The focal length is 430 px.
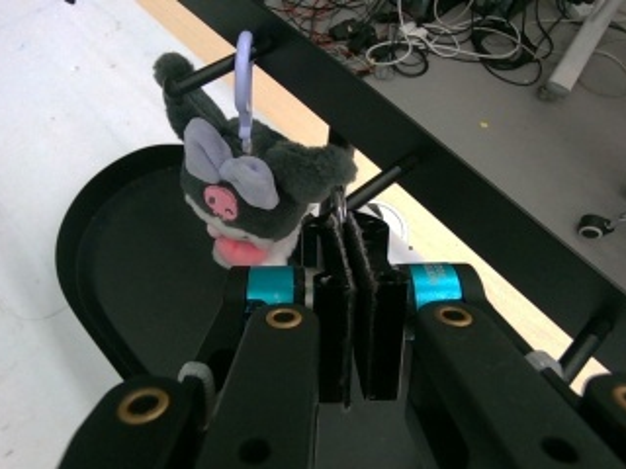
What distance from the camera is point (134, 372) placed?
259mm

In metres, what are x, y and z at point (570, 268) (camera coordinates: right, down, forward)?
(0.067, 0.009, 0.112)

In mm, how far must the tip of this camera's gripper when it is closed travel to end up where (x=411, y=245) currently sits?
238

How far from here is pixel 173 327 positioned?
0.278 metres

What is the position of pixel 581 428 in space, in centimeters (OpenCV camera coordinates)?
(3.1, 2.2, 5.0)

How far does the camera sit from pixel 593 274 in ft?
0.355

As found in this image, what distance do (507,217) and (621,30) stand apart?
1.911 metres

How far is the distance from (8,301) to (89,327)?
2.65 inches

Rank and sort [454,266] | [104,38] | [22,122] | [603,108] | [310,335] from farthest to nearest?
1. [603,108]
2. [104,38]
3. [22,122]
4. [454,266]
5. [310,335]

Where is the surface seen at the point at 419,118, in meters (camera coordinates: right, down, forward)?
(0.321, -0.352, 1.297)

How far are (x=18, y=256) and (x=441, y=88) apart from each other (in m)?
1.303

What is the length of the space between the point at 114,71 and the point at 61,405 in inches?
11.08

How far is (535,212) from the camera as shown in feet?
3.865

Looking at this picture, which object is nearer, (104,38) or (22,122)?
(22,122)

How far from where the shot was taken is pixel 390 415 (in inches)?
10.34

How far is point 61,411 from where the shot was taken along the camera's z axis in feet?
0.817

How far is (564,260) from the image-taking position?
0.112 metres

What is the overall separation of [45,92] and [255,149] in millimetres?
279

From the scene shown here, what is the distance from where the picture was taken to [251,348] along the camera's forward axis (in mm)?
63

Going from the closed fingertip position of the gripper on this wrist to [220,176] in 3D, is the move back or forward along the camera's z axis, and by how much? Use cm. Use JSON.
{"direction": "forward", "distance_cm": 7.0}

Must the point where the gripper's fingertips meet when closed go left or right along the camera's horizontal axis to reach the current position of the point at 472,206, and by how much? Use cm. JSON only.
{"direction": "right", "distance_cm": 4.1}

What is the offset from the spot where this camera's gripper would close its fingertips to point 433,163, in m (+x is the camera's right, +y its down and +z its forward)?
(0.030, -0.027, 0.012)

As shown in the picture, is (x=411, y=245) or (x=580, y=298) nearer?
(x=580, y=298)

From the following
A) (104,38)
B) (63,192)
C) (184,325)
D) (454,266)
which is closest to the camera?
(454,266)

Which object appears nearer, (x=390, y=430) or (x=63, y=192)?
(x=390, y=430)

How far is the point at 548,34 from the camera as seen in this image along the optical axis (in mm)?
1489

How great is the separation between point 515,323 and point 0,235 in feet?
1.235
